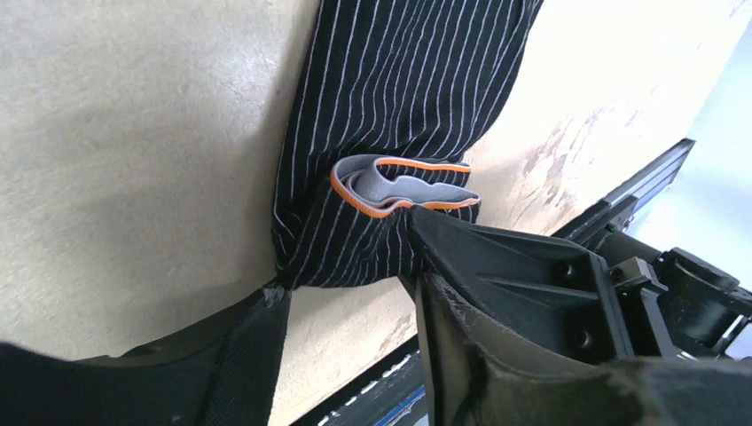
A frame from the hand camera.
(1) How big is the gap between the gripper tips and the pinstriped underwear located at <411, 67>?
(a) 54 millimetres (b) 81 millimetres
Solution: (b)
